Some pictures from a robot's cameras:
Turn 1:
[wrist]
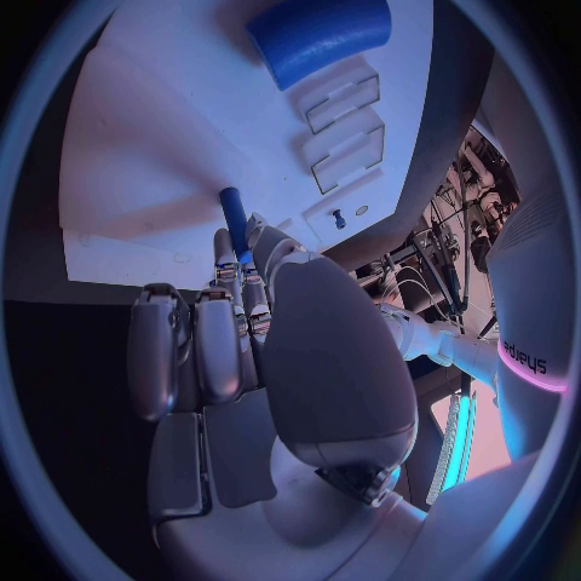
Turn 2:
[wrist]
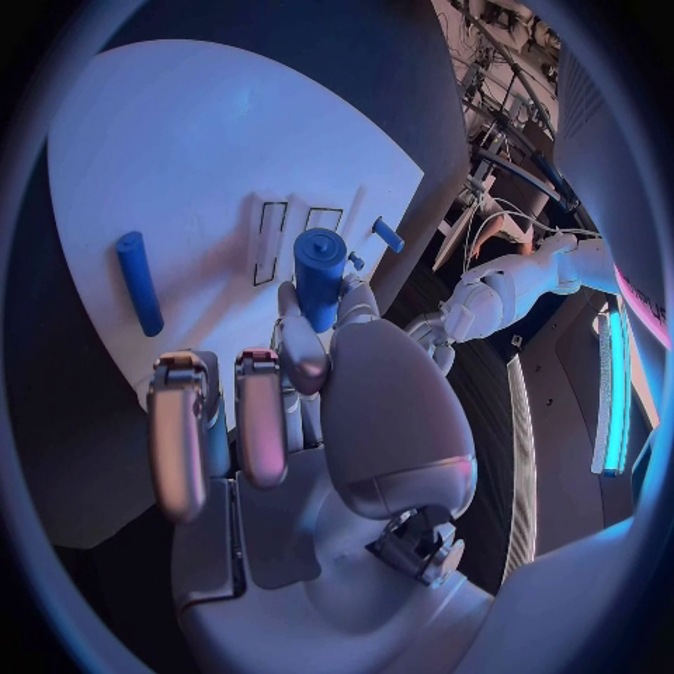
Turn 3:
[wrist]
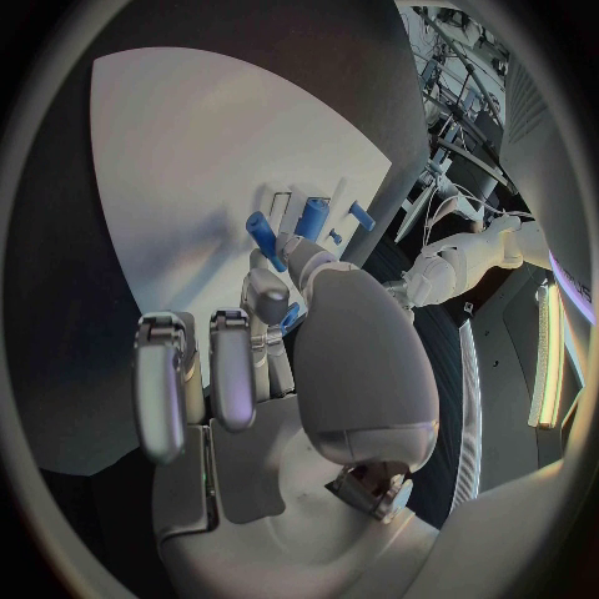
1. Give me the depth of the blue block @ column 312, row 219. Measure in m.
0.152
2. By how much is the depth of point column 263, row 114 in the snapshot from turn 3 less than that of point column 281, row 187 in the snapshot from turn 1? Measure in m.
0.066
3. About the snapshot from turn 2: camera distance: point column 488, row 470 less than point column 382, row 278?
No.
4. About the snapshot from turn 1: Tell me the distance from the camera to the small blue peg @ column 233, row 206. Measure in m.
0.118
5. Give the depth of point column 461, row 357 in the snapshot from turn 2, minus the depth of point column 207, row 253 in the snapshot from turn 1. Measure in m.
1.378
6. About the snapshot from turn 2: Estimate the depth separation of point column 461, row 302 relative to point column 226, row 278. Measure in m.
0.179
